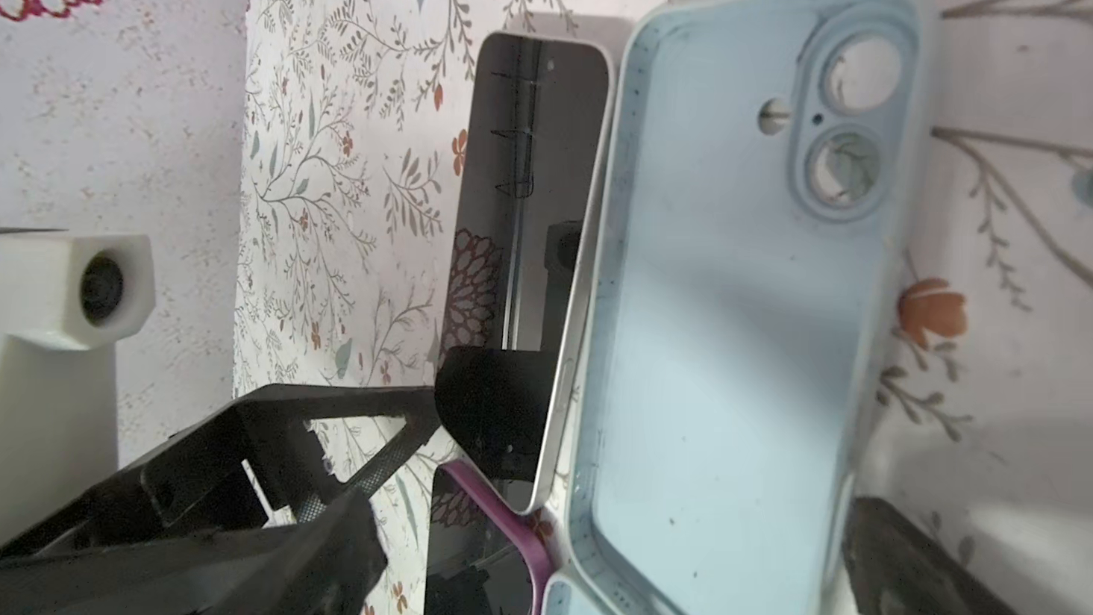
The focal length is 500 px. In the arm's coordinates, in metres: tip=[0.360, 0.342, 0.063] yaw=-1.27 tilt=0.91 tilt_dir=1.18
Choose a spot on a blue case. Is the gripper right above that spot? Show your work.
Blue case: at (745, 280)
Where the gripper would land: (728, 464)
Offset right in the image ≈ 0.007 m
Offset up in the image ≈ 0.043 m
Image right, in the arm's axes = (cos(yaw), sin(yaw)) = (cos(-1.27), sin(-1.27)) = (0.296, -0.955)
Image up, in the arm's axes = (-sin(yaw), cos(yaw)) = (0.955, 0.296)
Move = offset right * image right + offset up * image up = 0.007 * (0.296, -0.955) + 0.043 * (0.955, 0.296) = (0.043, 0.006) m
New position = tip + move = (0.360, 0.342) + (0.043, 0.006) = (0.403, 0.348) m
Distance to move = sqrt(0.043^2 + 0.006^2) = 0.043 m
Lined up (within 0.02 m)? 0.043 >= 0.02, so no
